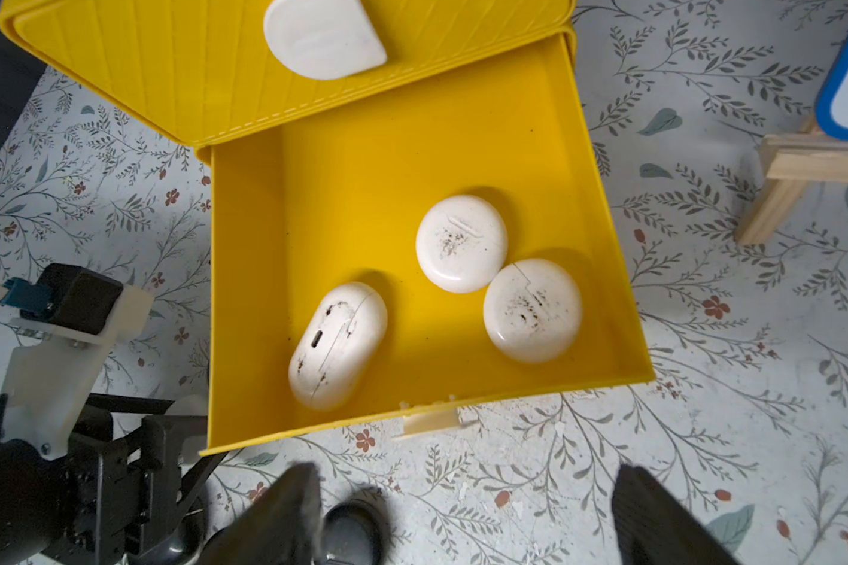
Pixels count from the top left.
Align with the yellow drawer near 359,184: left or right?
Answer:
left
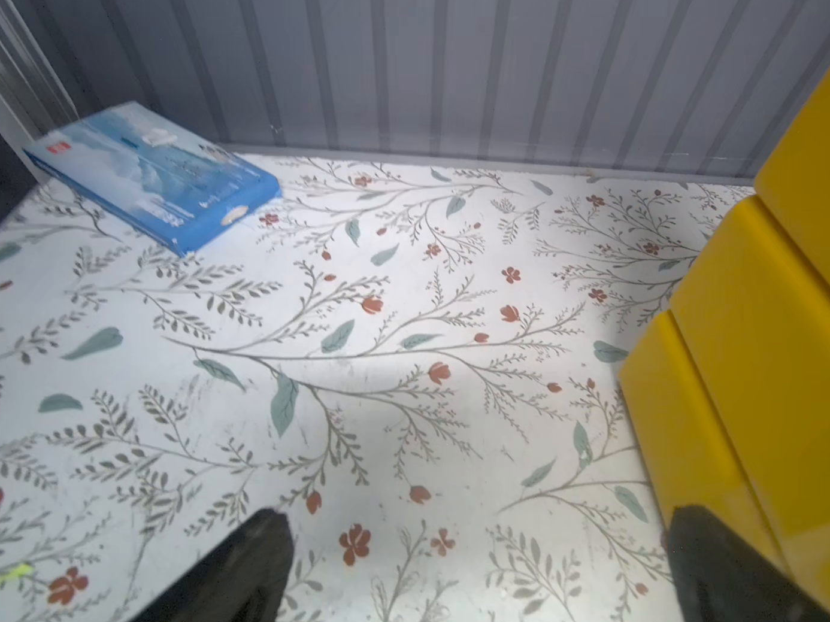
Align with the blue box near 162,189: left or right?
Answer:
left
